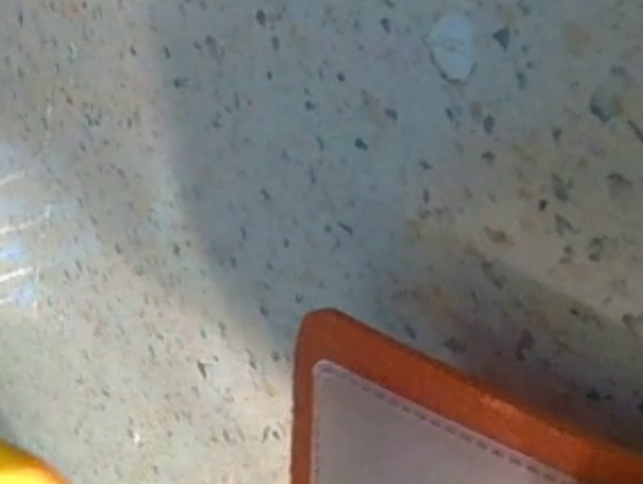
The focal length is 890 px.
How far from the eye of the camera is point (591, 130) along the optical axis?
0.089 m

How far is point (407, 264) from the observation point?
0.402 feet

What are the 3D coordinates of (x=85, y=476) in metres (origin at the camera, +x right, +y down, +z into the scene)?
(-0.086, 0.085, 0.329)

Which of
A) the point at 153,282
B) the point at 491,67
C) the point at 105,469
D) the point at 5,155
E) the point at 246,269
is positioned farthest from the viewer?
the point at 105,469

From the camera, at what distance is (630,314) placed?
0.093 metres

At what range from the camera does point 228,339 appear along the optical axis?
0.182 metres

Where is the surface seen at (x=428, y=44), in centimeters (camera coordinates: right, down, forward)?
(1.3, -2.3, 10.4)

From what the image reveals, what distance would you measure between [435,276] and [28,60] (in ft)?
0.485

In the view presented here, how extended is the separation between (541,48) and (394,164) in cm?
3.1

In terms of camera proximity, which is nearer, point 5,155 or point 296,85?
point 296,85

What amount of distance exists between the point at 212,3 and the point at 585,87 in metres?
0.073

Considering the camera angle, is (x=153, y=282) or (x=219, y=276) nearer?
(x=219, y=276)

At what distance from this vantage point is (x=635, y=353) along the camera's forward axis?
94 mm

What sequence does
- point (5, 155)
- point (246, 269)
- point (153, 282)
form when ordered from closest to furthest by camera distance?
point (246, 269), point (153, 282), point (5, 155)

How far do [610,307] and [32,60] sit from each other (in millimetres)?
171

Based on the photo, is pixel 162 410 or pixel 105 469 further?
pixel 105 469

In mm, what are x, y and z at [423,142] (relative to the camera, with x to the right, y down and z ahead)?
(13, -13, 111)

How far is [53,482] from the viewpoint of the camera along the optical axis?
14.5 centimetres

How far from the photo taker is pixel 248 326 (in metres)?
0.171

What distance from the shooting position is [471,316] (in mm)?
114

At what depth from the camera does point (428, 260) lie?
11.8 centimetres

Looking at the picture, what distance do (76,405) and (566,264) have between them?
0.789 feet

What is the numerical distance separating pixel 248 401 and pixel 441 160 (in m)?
0.090
